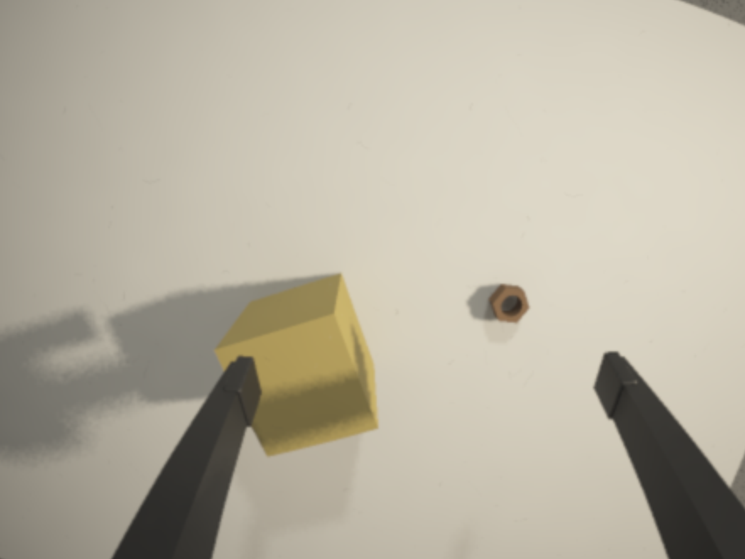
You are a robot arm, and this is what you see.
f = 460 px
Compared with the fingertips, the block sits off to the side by 4.2 cm to the left.
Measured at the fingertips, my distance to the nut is 9.1 cm.
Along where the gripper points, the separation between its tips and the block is 1.8 cm.
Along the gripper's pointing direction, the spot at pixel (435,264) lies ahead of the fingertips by 8.2 cm.
